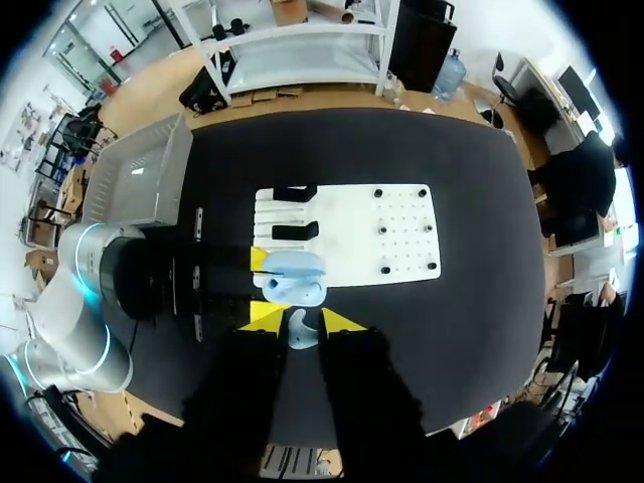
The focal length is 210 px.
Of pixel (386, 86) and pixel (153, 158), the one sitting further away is pixel (386, 86).
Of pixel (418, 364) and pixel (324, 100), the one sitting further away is pixel (324, 100).
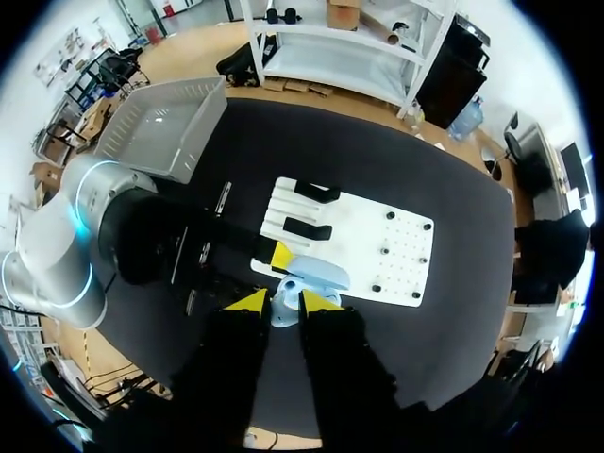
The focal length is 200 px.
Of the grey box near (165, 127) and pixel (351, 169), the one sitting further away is the grey box near (165, 127).
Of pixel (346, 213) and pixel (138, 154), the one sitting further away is pixel (138, 154).
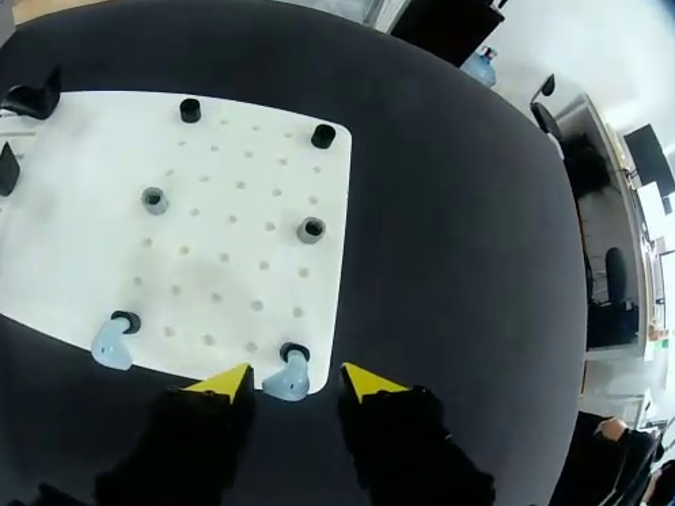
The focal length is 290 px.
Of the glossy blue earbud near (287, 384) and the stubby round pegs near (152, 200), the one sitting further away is the stubby round pegs.
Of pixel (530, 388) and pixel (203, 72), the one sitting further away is pixel (530, 388).
